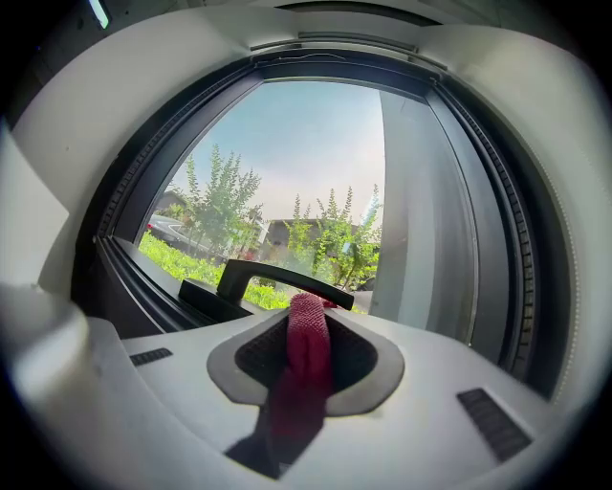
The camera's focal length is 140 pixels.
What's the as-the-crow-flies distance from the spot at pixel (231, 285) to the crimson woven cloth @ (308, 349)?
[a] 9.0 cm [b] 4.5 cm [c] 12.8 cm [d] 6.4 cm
a
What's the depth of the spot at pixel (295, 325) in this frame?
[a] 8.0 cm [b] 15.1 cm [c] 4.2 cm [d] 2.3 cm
a
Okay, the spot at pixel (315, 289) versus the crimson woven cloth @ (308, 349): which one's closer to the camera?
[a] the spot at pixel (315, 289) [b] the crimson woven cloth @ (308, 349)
b
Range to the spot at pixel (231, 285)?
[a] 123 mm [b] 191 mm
a
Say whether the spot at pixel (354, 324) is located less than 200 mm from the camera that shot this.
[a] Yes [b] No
a
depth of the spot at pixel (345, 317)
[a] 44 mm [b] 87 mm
b
